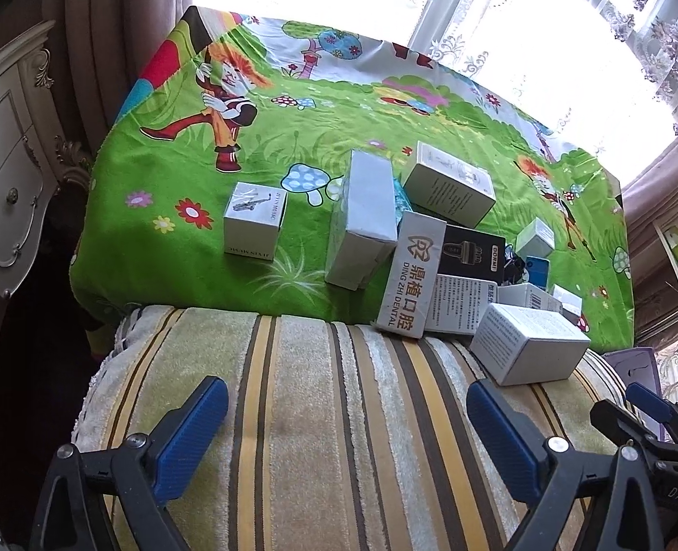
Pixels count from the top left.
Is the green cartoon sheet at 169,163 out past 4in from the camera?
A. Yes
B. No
A
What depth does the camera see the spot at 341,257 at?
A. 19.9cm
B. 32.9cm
A
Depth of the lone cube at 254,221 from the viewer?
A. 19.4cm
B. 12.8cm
A
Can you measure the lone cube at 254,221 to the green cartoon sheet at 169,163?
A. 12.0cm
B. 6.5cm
A
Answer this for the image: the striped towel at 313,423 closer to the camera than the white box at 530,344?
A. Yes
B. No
A
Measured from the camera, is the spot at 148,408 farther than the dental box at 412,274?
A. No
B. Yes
A
